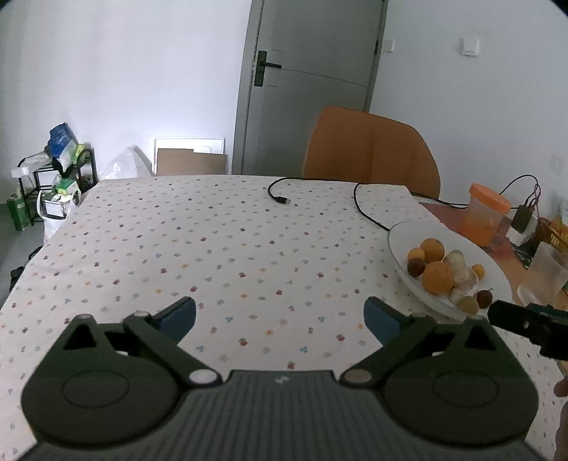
From the look of it, the surface at (114, 208) is 14.7 inches from the camera.
From the look of it, the surface at (157, 56) is 48.1 inches from the camera.
From the look of it, the surface at (117, 69) is 46.8 inches from the camera.
From the look of it, the surface at (356, 53) is 55.9 inches from the camera.
